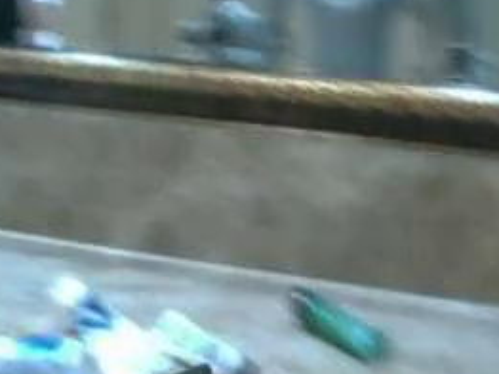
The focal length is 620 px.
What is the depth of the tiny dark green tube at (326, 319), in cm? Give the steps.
True size ~ 10.8 cm
Edges: (288, 299), (386, 353)
Size in the image = sqrt((386 - 288)**2 + (353 - 299)**2) = 112 px
Distance = focal length * true size / size in the image = 620 * 10.8 / 112 = 59.8 cm
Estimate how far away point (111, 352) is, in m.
0.516
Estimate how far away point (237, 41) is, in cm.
149.4
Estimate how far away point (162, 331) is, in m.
0.558
